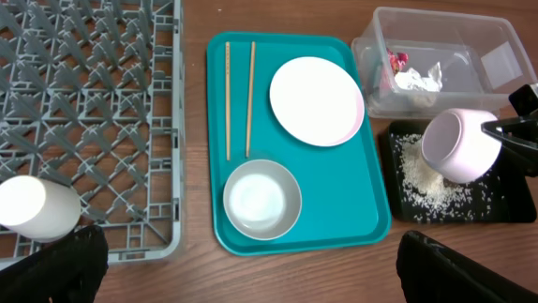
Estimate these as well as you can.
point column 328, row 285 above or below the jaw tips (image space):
below
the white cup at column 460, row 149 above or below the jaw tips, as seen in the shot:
above
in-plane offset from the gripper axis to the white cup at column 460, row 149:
right 11.5 in, then down 5.3 in
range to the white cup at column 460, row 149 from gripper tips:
17.4 in
